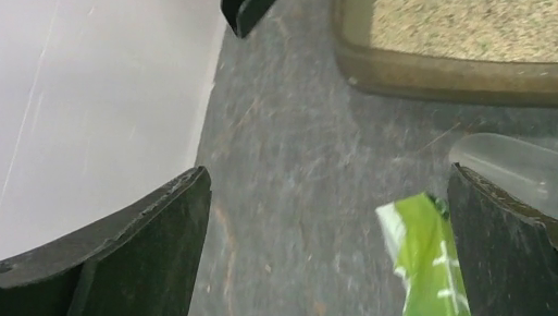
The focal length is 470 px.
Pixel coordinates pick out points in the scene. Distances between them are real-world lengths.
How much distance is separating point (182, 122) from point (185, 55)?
0.329 ft

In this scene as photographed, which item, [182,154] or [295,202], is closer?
[295,202]

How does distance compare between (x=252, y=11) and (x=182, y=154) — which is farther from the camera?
(x=182, y=154)

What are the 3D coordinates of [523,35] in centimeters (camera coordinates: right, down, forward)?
(24.3, -12.1, 43.3)

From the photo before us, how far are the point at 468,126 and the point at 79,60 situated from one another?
468mm

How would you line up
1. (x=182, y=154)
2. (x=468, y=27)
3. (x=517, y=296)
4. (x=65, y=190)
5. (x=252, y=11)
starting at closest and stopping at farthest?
(x=517, y=296) → (x=252, y=11) → (x=468, y=27) → (x=65, y=190) → (x=182, y=154)

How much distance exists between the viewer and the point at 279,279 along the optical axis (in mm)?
592

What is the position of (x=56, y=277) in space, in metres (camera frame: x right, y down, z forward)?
(-0.032, 0.017, 0.074)

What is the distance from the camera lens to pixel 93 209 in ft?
2.105

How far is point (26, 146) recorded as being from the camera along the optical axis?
1.885ft

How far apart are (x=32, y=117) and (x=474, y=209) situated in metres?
0.568

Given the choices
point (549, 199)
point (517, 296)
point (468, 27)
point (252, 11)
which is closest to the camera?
point (517, 296)

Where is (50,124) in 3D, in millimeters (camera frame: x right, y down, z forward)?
(-269, -41, 590)

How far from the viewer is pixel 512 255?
94mm

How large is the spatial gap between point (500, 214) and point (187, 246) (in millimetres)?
80

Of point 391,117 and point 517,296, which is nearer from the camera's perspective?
point 517,296

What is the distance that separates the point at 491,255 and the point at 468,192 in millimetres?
23

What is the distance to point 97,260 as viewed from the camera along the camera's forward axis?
85mm

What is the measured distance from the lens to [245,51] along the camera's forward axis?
70.0cm

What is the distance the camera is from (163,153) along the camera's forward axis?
705 millimetres

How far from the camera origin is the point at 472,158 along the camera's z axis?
16.79 inches

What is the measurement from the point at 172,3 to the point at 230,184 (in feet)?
0.892

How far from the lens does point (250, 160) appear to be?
2.145 ft
